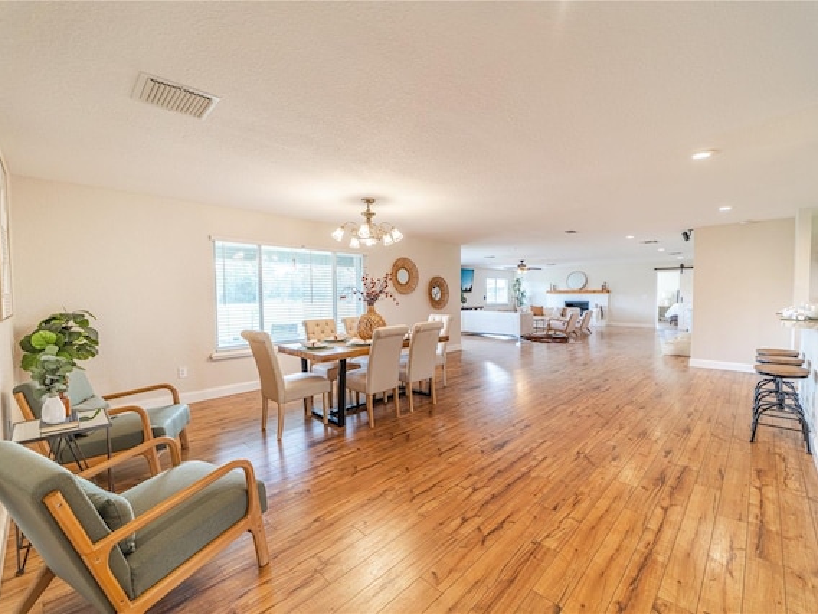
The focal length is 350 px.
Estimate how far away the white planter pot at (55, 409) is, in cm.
186.4
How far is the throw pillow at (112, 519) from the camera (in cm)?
121.2
